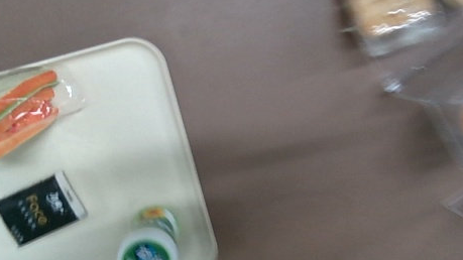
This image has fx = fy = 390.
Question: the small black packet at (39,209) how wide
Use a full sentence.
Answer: Width-wise, the small black packet at (39,209) comes in at 2.0 in.

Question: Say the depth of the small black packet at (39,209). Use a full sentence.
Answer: In camera coordinates, the small black packet at (39,209) has a depth of 15.6 in.

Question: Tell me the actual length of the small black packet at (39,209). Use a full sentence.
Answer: At its longest, the small black packet at (39,209) measures roughly 3.0 in.

